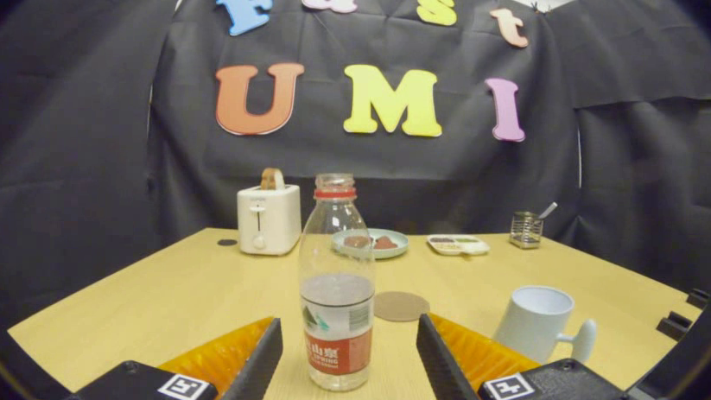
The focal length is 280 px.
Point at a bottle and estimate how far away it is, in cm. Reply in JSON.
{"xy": [338, 246], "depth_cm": 19.3}
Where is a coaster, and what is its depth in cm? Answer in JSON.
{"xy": [399, 307], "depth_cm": 40.4}
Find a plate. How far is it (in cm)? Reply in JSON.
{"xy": [388, 253], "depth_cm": 64.6}
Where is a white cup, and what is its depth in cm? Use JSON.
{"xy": [537, 314], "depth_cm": 18.8}
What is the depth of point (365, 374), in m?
0.218
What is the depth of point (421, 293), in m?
0.455
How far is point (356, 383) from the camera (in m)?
0.212
